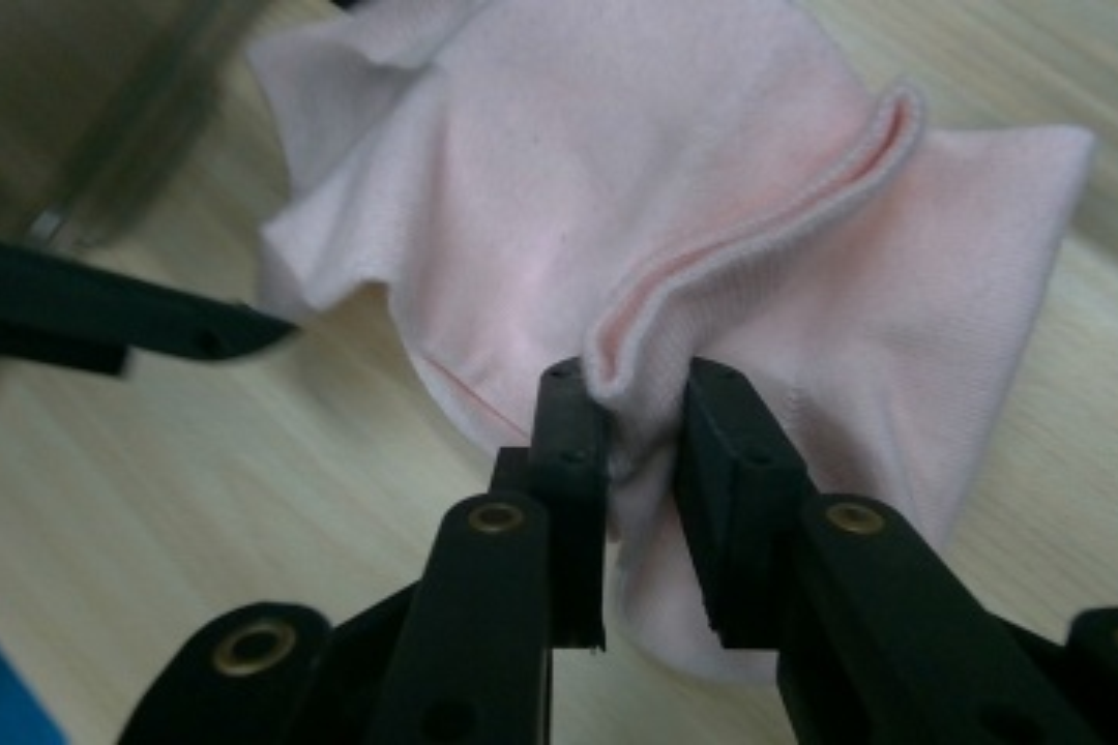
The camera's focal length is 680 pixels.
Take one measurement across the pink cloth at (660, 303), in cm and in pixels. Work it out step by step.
Real span ≈ 12.6 cm
Opposite edges: (284, 142), (983, 443)
Span in the image = sqrt((983 - 284)^2 + (443 - 142)^2) = 761 px
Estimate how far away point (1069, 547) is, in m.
0.108
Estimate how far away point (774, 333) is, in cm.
9.9
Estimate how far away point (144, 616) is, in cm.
13.9
